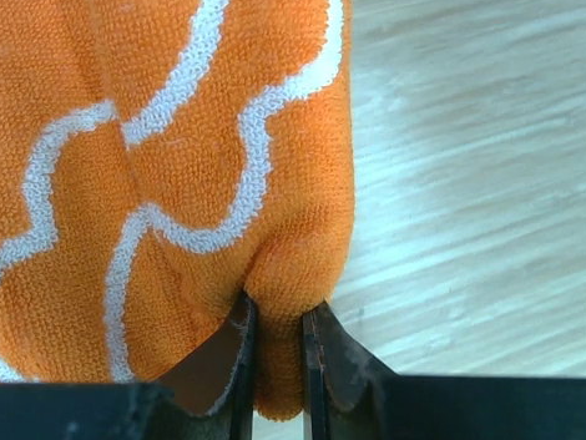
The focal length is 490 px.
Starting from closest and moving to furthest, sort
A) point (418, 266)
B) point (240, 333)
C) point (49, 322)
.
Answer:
point (240, 333) → point (49, 322) → point (418, 266)

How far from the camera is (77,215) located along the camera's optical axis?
12.9 centimetres

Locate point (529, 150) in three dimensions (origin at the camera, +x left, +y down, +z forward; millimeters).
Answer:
(-84, -25, 174)

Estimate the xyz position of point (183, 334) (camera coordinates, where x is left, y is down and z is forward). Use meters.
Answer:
(0.031, 0.033, 0.137)

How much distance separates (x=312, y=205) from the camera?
4.67 inches

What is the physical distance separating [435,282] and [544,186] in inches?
2.10

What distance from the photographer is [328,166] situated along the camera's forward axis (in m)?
0.119

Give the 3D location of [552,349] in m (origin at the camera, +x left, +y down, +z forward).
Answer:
(-0.104, 0.052, 0.190)

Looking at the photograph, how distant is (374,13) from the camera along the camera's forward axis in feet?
0.511

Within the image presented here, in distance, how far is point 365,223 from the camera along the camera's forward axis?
0.166m

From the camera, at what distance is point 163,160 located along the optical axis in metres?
0.121

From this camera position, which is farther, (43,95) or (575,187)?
(575,187)

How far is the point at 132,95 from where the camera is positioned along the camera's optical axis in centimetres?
12.0

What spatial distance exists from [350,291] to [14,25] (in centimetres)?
12.4

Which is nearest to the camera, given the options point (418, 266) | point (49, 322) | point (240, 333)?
point (240, 333)

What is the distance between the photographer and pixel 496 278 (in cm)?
18.0

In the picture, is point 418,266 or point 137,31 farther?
point 418,266

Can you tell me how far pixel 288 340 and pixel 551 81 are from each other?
0.430 ft

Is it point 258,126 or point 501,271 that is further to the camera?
point 501,271

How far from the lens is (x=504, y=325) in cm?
18.4

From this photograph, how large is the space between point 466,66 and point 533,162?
0.141ft

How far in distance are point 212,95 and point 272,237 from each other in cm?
3.7

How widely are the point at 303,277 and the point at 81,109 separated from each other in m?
0.071
